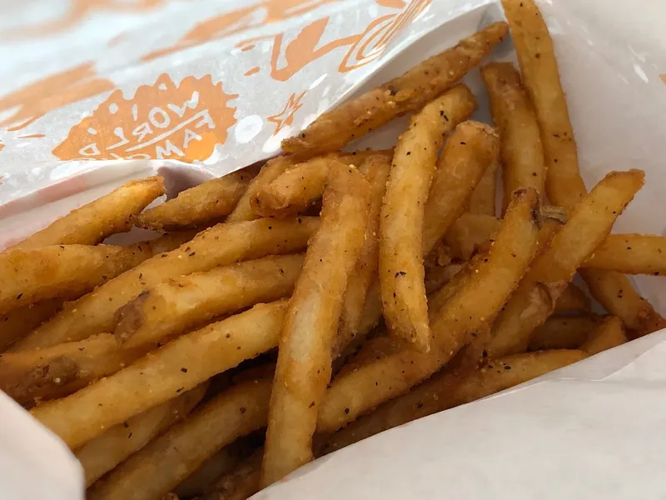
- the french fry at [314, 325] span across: 11 millimetres
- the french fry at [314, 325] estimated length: 70 millimetres
